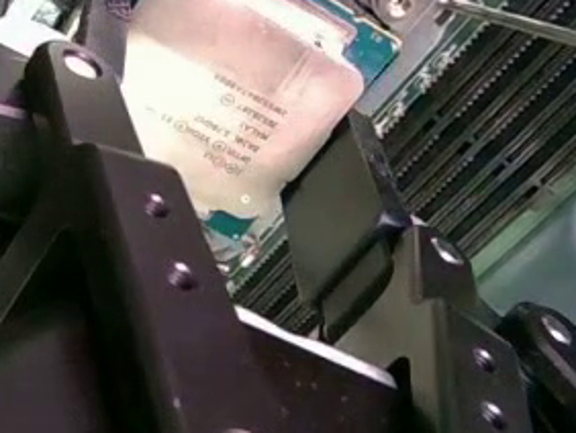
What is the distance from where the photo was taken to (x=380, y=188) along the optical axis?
5.49 inches

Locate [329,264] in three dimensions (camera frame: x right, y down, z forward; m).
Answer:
(0.007, 0.008, 0.141)

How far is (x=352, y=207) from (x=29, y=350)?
80 millimetres

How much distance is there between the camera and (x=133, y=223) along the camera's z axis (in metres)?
0.083

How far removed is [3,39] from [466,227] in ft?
0.393

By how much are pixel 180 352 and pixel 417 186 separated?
0.408 ft

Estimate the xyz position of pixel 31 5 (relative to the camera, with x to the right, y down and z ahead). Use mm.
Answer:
(-50, -42, 152)

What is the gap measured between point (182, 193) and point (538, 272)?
0.127m

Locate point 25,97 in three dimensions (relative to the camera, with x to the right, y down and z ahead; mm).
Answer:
(-36, -16, 108)

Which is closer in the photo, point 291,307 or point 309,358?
point 309,358

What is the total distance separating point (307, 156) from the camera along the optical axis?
15.9 cm

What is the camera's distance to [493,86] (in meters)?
0.177

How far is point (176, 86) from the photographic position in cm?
14.5

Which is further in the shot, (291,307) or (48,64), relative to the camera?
(291,307)

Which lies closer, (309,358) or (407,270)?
(309,358)

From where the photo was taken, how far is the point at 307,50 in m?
0.145

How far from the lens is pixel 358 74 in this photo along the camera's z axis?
15.0cm

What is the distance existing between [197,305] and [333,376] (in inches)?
0.92

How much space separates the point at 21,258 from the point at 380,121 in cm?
10.1

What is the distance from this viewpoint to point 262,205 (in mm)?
165

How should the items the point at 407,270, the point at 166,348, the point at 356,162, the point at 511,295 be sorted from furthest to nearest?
the point at 511,295
the point at 356,162
the point at 407,270
the point at 166,348

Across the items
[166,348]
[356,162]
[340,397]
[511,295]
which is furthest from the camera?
[511,295]

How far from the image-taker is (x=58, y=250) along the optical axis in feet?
0.296
